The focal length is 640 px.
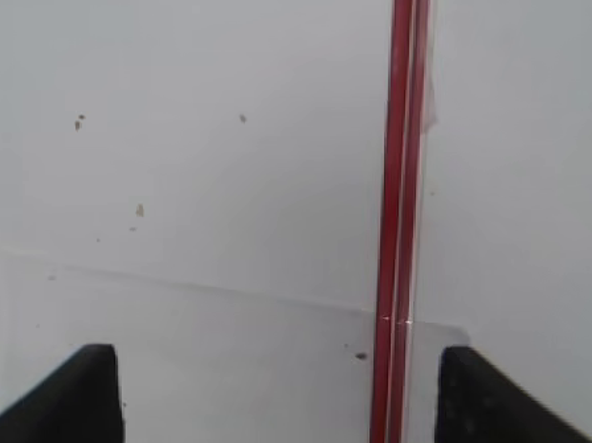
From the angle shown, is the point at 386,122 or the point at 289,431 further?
the point at 289,431

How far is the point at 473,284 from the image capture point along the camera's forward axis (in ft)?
0.684

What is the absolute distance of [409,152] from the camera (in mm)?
202

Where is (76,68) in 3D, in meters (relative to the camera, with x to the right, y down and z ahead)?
(-0.070, -0.049, 0.204)

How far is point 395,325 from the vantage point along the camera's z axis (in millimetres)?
213

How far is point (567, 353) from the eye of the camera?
21.1 centimetres

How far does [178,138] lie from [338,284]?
7.0cm

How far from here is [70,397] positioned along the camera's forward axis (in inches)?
3.78

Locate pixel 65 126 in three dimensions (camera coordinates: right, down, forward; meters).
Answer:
(-0.074, -0.031, 0.207)

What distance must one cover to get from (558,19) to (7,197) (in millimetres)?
181

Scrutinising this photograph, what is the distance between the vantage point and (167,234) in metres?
0.212

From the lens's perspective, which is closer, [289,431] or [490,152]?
[490,152]

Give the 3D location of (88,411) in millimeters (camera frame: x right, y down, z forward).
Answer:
(-33, 30, 102)

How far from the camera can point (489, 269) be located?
0.207 meters

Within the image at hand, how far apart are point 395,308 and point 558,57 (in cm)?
9.1

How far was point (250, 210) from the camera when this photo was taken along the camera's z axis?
0.209 m

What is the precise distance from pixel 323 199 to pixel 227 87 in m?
0.046

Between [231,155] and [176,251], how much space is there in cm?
3.7

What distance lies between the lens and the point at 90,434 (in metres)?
0.104

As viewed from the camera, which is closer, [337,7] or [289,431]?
[337,7]

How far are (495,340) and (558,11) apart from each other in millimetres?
103
